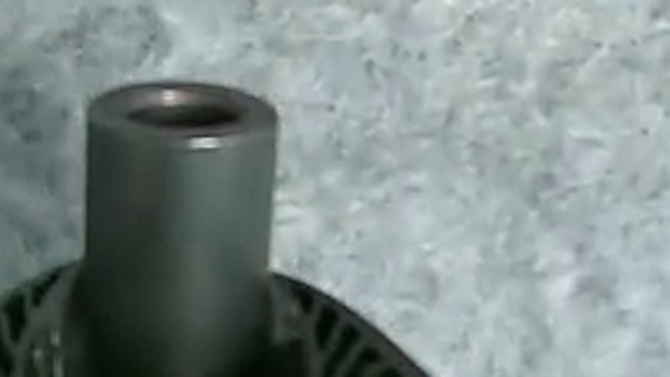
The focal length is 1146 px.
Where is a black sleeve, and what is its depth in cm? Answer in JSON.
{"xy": [181, 184], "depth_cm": 10.4}
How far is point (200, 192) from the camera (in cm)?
10.4
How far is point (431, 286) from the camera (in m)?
0.154
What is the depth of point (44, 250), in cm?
15.6
